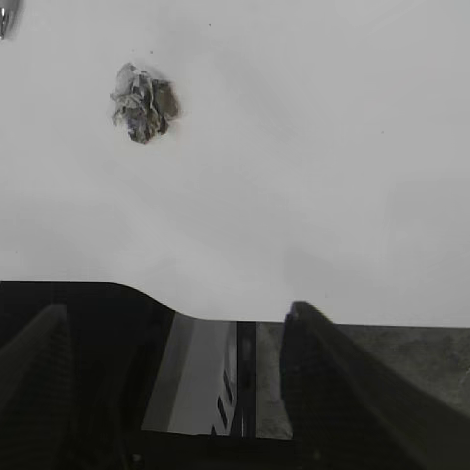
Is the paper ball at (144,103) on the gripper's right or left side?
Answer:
Left
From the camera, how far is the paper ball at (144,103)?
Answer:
24.5 centimetres
